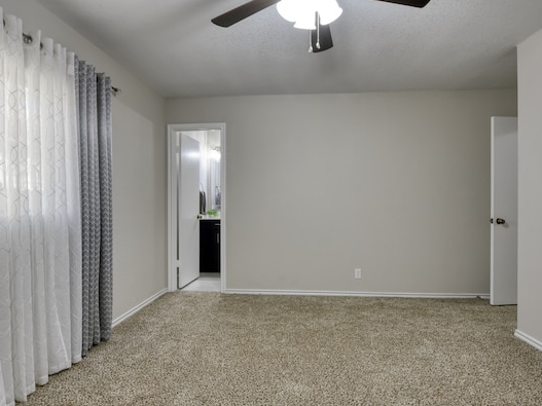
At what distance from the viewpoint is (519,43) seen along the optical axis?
257 centimetres

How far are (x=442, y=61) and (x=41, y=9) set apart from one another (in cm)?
313

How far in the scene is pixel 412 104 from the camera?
12.3ft

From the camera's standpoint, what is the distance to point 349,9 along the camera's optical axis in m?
2.16

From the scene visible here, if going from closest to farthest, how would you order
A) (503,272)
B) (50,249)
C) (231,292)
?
1. (50,249)
2. (503,272)
3. (231,292)

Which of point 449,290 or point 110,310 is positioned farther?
point 449,290

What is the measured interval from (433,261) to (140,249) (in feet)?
10.7

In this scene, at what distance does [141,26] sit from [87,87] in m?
0.60

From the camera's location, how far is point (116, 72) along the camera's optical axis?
3.05 metres

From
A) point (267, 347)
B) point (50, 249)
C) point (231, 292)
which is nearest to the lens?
point (50, 249)

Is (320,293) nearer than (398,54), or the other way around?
(398,54)

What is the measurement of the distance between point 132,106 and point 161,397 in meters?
2.61

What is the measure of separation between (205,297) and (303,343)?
5.38ft

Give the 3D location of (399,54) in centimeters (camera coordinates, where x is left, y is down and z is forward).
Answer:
(-112, -129, 282)

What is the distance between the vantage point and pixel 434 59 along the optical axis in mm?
2898

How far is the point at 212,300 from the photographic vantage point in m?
3.72

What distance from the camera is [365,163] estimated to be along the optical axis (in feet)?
12.6

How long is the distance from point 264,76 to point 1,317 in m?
2.80

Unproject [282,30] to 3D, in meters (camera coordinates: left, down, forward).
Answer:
(-0.09, -1.29, 2.46)

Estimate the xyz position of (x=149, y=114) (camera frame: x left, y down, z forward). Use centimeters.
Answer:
(133, -97, 370)

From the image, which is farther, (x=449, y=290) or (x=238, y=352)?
(x=449, y=290)

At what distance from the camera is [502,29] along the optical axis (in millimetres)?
2369

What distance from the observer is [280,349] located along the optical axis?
8.02ft
